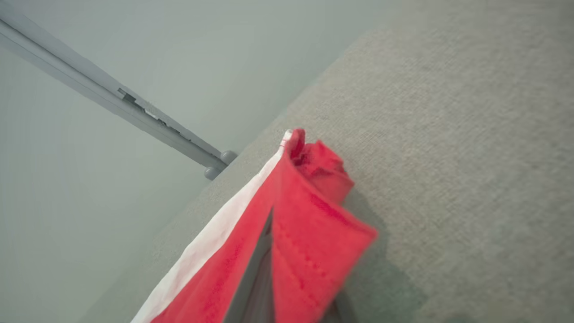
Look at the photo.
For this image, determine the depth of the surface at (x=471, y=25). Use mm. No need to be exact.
Estimated at 165 millimeters.
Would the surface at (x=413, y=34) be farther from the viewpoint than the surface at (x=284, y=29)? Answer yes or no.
no
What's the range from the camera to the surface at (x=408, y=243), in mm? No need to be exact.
The camera is 114 millimeters from the surface at (x=408, y=243).
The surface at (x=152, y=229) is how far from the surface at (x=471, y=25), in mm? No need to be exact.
Looks like 820 millimeters.
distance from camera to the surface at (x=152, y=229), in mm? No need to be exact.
The surface at (x=152, y=229) sits about 689 millimeters away.
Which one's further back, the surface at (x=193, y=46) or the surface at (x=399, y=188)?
The surface at (x=193, y=46) is further.
